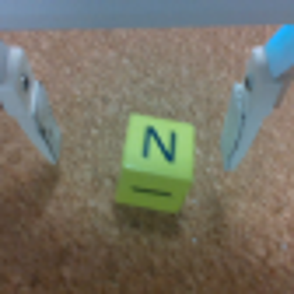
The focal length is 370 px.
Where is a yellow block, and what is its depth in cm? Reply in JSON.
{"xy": [155, 166], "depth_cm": 16.6}
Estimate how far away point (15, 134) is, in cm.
20.8
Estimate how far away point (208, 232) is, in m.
0.195
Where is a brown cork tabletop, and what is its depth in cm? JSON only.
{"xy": [71, 229], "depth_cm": 18.2}
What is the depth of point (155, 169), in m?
0.165
